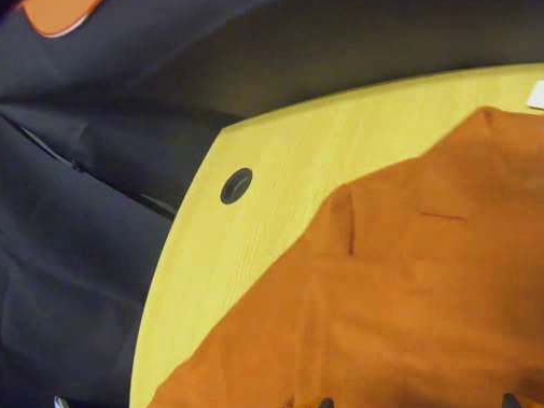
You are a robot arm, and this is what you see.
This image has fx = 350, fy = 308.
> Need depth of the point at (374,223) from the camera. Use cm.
Approximately 26.0 cm.
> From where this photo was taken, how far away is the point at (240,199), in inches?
Approximately 17.7 in.
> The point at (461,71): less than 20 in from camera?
Yes.
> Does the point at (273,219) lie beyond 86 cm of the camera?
No.
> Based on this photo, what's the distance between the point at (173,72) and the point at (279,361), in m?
Approximately 0.374 m.
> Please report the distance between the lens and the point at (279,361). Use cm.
Approximately 25.8 cm.
